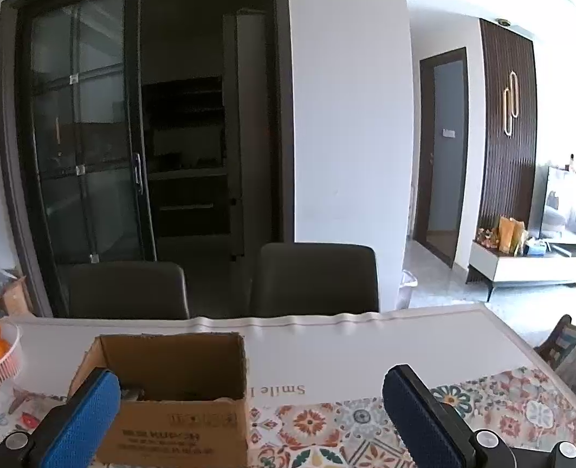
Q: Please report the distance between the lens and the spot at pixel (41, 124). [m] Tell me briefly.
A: I'd estimate 1.39 m.
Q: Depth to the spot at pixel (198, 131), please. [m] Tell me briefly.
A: The spot at pixel (198, 131) sits about 3.34 m away.
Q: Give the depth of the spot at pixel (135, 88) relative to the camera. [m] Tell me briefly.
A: Roughly 1.41 m.
